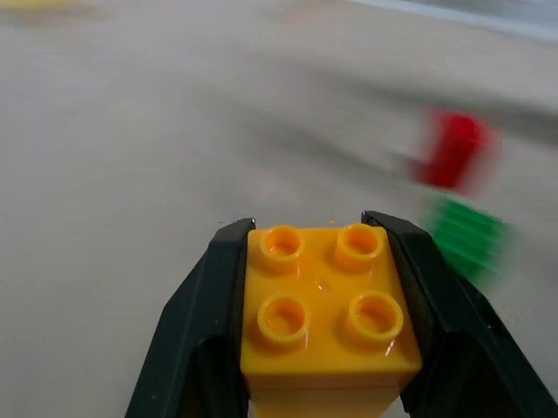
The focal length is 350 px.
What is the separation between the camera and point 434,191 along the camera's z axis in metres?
0.223

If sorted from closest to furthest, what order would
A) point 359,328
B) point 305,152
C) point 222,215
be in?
point 359,328
point 222,215
point 305,152

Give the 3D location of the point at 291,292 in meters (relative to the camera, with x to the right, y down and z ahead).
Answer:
(0.002, 0.017, 0.072)

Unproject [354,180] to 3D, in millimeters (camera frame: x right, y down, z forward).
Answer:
(50, -20, 230)

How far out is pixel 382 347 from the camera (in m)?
0.062

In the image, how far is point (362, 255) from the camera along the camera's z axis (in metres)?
0.073

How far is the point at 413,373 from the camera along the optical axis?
6.2cm

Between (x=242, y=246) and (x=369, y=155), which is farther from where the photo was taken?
(x=369, y=155)

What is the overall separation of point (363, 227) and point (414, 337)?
0.025m

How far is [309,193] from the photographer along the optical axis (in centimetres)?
21.8

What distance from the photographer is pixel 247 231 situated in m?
0.084

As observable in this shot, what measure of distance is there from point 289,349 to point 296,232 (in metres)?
0.026

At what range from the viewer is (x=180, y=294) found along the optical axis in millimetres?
66

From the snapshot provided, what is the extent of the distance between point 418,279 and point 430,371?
16 mm

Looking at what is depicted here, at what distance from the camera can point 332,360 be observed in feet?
0.203

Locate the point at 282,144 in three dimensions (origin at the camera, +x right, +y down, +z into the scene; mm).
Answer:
(2, -49, 257)

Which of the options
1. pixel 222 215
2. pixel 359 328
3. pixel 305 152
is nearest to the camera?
pixel 359 328

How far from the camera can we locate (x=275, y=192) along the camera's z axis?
21.7 cm

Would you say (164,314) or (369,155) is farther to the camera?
(369,155)

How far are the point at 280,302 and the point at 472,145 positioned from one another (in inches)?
7.08

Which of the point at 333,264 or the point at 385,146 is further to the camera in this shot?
the point at 385,146

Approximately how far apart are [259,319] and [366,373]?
0.021 metres

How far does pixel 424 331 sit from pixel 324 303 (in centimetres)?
1.9
